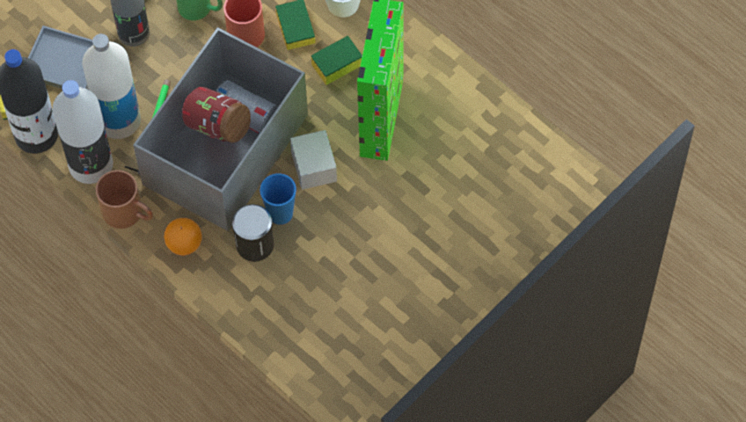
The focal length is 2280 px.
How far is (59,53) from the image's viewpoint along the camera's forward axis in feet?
15.15

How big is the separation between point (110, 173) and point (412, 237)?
597 millimetres

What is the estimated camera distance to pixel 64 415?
5159 millimetres

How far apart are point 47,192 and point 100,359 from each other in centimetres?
45.2

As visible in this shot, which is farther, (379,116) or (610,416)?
(610,416)

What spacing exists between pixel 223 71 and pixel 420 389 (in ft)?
3.22

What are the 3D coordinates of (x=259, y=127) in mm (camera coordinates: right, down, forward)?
(-222, -164, 4486)

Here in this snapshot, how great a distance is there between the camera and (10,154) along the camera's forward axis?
5.45m

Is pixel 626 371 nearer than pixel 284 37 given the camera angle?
No

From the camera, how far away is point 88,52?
14.186 feet

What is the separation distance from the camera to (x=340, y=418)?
4.27m

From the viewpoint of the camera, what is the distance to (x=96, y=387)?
17.022 ft

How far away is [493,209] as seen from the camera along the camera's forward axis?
14.626ft

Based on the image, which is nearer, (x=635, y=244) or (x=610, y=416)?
(x=635, y=244)

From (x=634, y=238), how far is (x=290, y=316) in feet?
2.21

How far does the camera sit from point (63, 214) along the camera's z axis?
5.38 meters

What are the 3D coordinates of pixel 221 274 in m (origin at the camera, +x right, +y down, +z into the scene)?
(-0.293, 0.123, 4.402)
